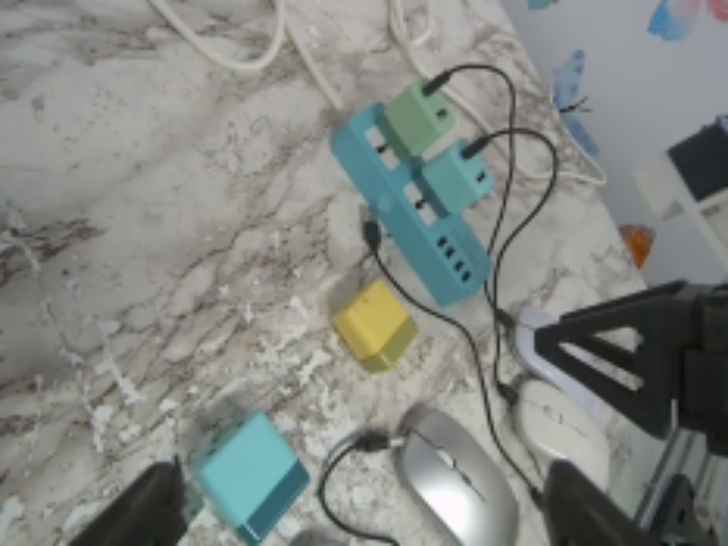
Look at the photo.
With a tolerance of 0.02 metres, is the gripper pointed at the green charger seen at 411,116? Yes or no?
no

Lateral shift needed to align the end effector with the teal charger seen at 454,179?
0.07 metres to the right

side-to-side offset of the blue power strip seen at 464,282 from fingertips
0.09 metres to the right

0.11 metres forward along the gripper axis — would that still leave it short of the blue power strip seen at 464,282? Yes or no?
yes

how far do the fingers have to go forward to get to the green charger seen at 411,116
0.25 metres

